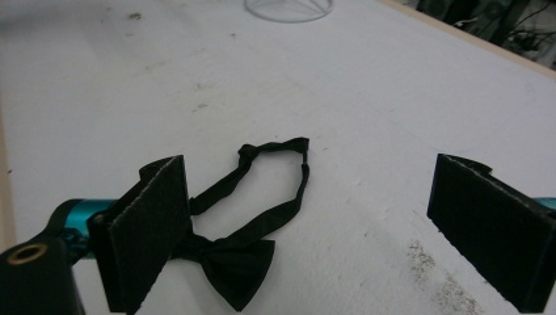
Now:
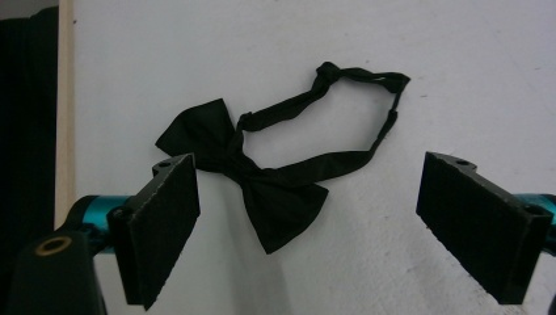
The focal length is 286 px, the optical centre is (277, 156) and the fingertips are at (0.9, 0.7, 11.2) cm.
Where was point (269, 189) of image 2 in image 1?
[224, 255]
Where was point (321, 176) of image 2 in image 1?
[265, 231]
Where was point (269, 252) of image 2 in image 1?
[239, 310]
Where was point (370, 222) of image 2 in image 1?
[317, 256]
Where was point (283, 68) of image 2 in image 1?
[211, 158]
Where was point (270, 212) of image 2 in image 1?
[231, 274]
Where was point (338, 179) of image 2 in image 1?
[280, 229]
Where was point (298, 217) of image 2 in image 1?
[254, 270]
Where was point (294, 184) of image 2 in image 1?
[244, 243]
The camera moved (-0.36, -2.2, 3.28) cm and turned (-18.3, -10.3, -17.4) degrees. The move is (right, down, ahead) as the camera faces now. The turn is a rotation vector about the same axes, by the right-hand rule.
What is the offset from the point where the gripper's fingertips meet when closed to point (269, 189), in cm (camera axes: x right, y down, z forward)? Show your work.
Match in image 1: (224, 255)
Lens distortion: small
With the camera's turn undone = (224, 255) rotated by (18.3, 10.3, 17.4) degrees = (265, 149)
Shift in y = 149 − 189 = -40 px
Pixels from centre = 149 − 156 = -7 px
Depth = (focal length × move down − pixels from centre × move ahead) / shift = (286 × (-2.2) − (-7) × 3.28) / (-40) = (-629.2 − (-22.96)) / (-40) = -606.24 / (-40) = 15.2 cm
Right of the camera = (x − centre x) × depth / focal length = (269 − 277) × 15.2 / 286 = -0.4 cm
Down from the camera = (y − centre y) × depth / focal length = (189 − 156) × 15.2 / 286 = 1.8 cm
From the fingertips = (right, down, depth) − fingertips = (-0.4, 1.8, 15.2) − (0.9, 0.7, 11.2) = (-1.3, 1.1, 4.0) cm
Is that point where the fingertips would close? no
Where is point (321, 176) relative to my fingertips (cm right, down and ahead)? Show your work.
Match in image 1: (265, 231)
Lens distortion: small
With the camera's turn undone = (265, 231) rotated by (18.3, 10.3, 17.4) degrees = (308, 140)
Shift in y = 140 − 176 = -36 px
Pixels from centre = 140 − 156 = -16 px
Depth = (focal length × move down − pixels from centre × move ahead) / shift = (286 × (-2.2) − (-16) × 3.28) / (-36) = (-629.2 − (-52.48)) / (-36) = -576.72 / (-36) = 16.0 cm
Right of the camera = (x − centre x) × depth / focal length = (321 − 277) × 16.0 / 286 = 2.5 cm
Down from the camera = (y − centre y) × depth / focal length = (176 − 156) × 16.0 / 286 = 1.1 cm
From the fingertips = (right, down, depth) − fingertips = (2.5, 1.1, 16.0) − (0.9, 0.7, 11.2) = (1.6, 0.4, 4.8) cm
Is that point where the fingertips would close? no
